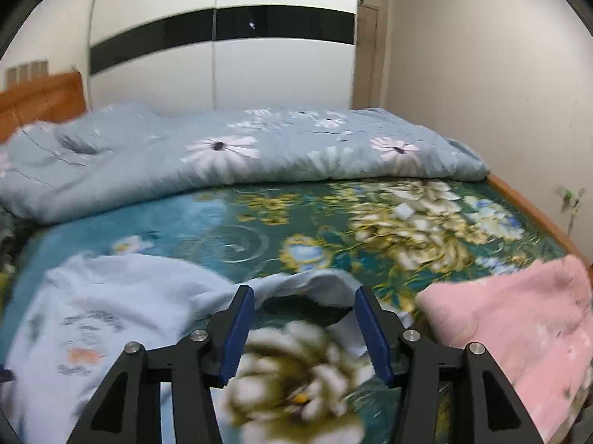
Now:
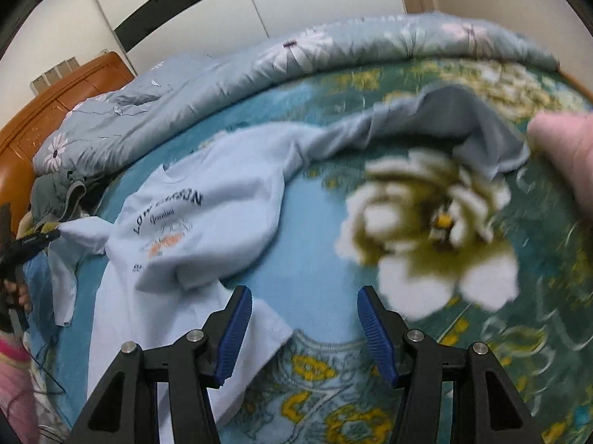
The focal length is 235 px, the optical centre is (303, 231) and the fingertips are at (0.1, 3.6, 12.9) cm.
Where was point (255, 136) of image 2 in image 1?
[161, 270]
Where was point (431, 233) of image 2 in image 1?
[287, 408]
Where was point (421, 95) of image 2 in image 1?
[309, 277]
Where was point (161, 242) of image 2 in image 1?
[80, 352]
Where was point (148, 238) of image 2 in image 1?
[69, 338]
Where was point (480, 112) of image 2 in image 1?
[356, 301]
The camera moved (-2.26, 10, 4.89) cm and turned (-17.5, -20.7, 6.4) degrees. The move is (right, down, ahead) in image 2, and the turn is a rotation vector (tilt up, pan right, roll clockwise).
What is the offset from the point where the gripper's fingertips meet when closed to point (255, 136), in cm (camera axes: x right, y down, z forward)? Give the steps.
Match in image 1: (161, 270)
Lens distortion: too large to triangulate
Depth by eye ≈ 28.2 cm
Right of the camera ≈ -6.1 cm
Down from the camera ≈ -12.3 cm
Offset = (right, down, depth) - fingertips = (-6.1, -12.3, 28.2) - (0.1, 3.6, 12.9) = (-6.2, -15.9, 15.3) cm
Would the fingertips close on that exact spot? no
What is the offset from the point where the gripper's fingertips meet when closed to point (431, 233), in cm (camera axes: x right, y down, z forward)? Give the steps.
Match in image 1: (287, 408)
Lens distortion: too large to triangulate
Depth by eye ≈ 15.2 cm
Right of the camera ≈ 9.3 cm
Down from the camera ≈ 0.1 cm
Offset = (right, down, depth) - fingertips = (9.3, 0.1, 15.2) - (0.1, 3.6, 12.9) = (9.2, -3.5, 2.3) cm
Would the fingertips close on that exact spot? no
